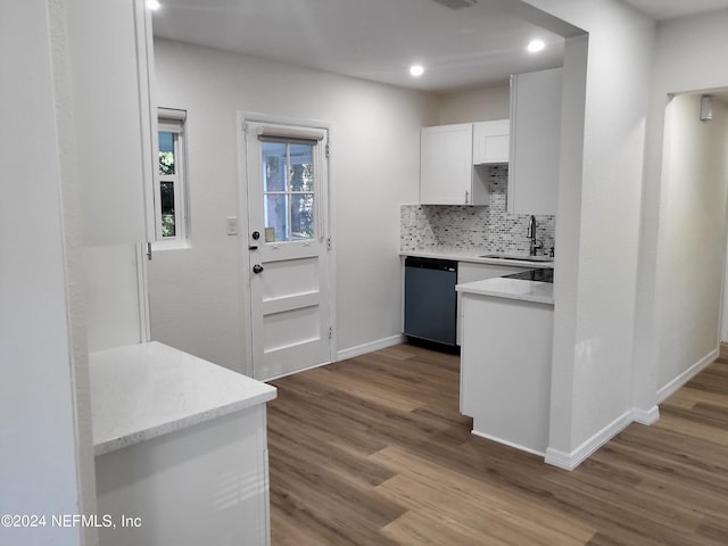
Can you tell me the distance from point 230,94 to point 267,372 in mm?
2126

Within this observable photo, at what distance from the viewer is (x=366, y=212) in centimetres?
516

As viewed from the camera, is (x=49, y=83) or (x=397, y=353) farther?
(x=397, y=353)

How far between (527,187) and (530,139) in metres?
0.27

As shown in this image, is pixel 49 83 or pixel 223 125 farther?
pixel 223 125

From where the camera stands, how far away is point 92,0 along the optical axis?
4.72 ft

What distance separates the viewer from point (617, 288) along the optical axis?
3.32 meters

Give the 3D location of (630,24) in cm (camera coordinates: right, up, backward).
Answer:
(150, 140, -317)

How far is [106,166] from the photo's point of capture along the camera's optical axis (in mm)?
1490

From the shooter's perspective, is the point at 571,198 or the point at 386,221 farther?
the point at 386,221

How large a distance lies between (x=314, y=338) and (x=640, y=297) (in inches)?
101

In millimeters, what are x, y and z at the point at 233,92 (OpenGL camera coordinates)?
(-940, 1302, -4074)

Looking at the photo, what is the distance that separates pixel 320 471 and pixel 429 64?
3.09 m

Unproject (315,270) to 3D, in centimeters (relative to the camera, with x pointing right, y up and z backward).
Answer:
(-41, 2, -484)

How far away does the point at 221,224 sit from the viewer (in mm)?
4094

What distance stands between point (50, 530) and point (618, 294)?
10.3ft

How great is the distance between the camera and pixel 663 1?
10.0 ft

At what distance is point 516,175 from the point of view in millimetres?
3271

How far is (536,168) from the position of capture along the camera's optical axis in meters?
3.20

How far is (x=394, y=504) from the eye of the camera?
2.68 metres

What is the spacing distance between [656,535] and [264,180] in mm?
3357

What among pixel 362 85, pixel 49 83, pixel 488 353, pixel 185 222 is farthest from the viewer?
pixel 362 85

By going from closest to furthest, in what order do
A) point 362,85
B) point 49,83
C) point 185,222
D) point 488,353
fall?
1. point 49,83
2. point 488,353
3. point 185,222
4. point 362,85
